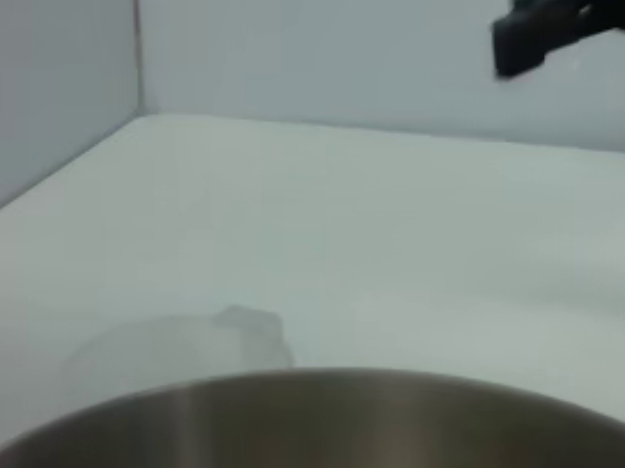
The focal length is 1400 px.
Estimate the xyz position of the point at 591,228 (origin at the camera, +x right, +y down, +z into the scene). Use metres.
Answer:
(0.143, -0.003, 0.725)

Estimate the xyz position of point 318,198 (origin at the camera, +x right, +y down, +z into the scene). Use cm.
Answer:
(0.3, -2.0, 76.8)

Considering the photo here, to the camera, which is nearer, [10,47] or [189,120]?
[10,47]

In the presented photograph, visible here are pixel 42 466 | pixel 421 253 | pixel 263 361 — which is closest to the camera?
pixel 42 466

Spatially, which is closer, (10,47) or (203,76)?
(10,47)

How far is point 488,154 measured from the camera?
0.832 metres

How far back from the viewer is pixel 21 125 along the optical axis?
2.510 feet

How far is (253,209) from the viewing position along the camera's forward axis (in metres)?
0.754

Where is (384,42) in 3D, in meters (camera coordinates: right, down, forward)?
(0.044, -0.116, 0.852)

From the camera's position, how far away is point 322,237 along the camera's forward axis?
716mm

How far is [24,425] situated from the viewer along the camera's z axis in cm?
54.3

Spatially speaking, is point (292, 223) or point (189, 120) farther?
point (189, 120)

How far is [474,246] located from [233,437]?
33.4 cm

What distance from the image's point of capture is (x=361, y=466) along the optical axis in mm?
398

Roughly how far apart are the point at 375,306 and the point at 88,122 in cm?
27.8

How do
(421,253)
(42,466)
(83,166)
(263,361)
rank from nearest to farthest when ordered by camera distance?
1. (42,466)
2. (263,361)
3. (421,253)
4. (83,166)

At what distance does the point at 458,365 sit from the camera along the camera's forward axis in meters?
0.587

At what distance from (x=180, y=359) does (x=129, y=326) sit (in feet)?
0.131

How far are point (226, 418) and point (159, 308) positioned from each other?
0.833 ft

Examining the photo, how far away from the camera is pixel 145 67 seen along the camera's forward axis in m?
0.900

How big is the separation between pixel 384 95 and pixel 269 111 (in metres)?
0.076

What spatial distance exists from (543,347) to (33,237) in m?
0.273

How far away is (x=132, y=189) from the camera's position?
0.785 m
